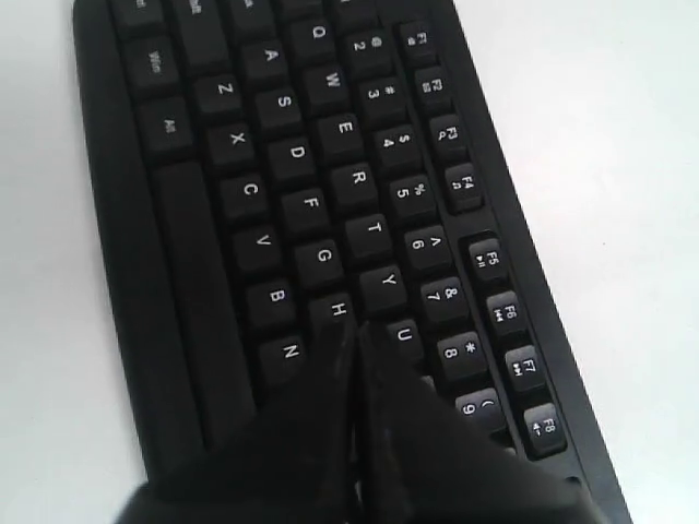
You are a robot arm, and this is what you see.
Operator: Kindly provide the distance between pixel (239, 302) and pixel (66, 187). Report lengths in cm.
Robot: Around 8.0 cm, point to point.
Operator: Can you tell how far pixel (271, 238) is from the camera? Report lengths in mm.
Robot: 182 mm.
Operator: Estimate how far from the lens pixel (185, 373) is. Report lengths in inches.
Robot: Approximately 6.8 in.
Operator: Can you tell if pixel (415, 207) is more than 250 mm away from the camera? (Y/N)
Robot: N.
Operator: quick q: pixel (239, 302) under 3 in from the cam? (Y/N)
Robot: N.
